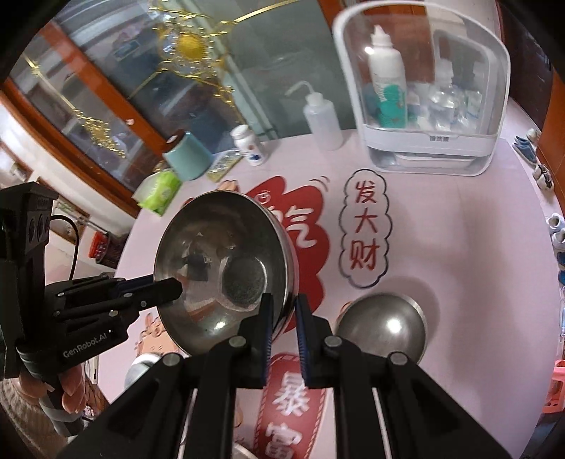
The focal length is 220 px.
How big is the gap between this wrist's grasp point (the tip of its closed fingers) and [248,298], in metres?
0.05

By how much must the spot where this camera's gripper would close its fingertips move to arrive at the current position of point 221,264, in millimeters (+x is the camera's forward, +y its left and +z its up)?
(51, 55, 18)

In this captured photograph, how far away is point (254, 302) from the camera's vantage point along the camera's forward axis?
16.6 centimetres

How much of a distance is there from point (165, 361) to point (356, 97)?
0.33m

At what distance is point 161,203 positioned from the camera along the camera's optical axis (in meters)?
0.57

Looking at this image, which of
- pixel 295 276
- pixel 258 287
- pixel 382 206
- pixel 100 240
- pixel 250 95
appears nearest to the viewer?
pixel 295 276

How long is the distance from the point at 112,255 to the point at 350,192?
1.58 m

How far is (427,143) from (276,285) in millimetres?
292

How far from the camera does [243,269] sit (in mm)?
176

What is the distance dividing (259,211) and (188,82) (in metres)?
0.53

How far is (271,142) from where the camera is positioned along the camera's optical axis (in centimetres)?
52.3

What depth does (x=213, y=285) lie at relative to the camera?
0.18m

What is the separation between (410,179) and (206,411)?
411mm

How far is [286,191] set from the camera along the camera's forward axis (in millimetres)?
425

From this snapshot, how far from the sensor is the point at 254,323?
94mm

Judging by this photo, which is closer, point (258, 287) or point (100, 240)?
point (258, 287)

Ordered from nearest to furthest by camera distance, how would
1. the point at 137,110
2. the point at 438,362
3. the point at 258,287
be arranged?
the point at 258,287, the point at 438,362, the point at 137,110

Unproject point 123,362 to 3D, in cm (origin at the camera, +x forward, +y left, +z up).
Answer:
(40.7, 44.7, -33.2)

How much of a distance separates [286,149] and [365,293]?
374 millimetres

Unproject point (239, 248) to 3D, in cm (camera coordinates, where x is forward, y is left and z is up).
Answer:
(17.4, 3.5, -0.4)

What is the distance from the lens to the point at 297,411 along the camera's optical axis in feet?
0.80

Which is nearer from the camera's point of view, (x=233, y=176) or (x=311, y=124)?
(x=311, y=124)

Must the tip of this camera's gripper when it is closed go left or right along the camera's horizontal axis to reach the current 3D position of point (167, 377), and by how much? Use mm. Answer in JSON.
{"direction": "left", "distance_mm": 42}

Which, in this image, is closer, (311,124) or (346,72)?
(346,72)

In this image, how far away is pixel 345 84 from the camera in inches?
14.57

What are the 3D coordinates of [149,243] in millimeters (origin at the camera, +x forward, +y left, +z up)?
(552, 396, -1)

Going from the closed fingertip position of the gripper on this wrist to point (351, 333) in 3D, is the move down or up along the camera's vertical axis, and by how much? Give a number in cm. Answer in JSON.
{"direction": "down", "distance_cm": 7.1}
